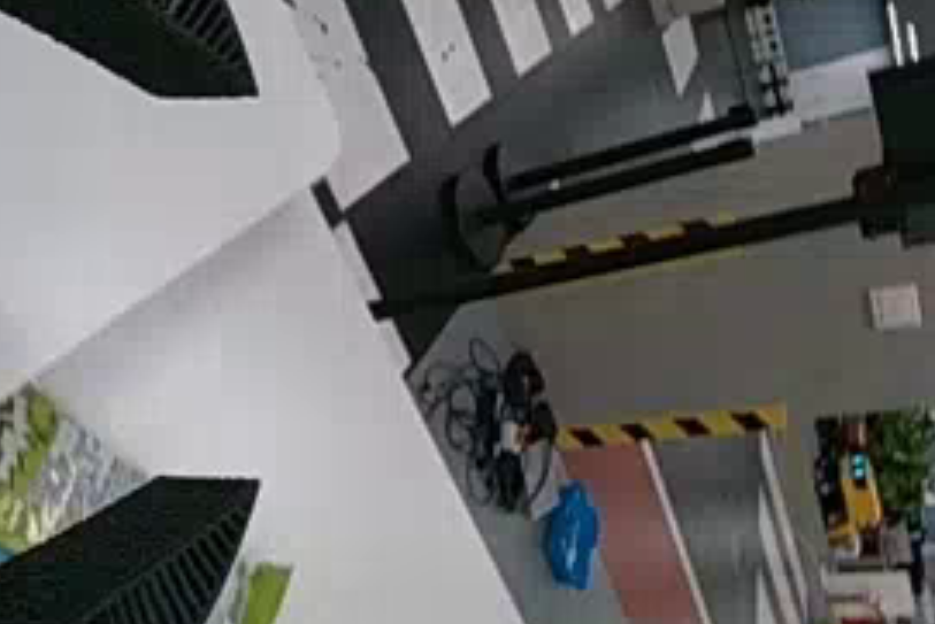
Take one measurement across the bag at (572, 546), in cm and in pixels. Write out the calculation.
Real size ~ 33.2 cm
Endpoints: (572, 484), (572, 587)
Size in the image = 587 - 484 = 103 px
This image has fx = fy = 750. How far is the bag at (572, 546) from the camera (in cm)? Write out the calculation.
Depth = focal length * real size / size in the image = 750 * 33.2 / 103 = 241.7 cm
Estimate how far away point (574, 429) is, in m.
2.59
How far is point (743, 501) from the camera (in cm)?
585.9
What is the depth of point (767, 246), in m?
2.14
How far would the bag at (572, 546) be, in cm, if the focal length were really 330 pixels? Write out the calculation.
Depth = focal length * real size / size in the image = 330 * 33.2 / 103 = 106.4 cm
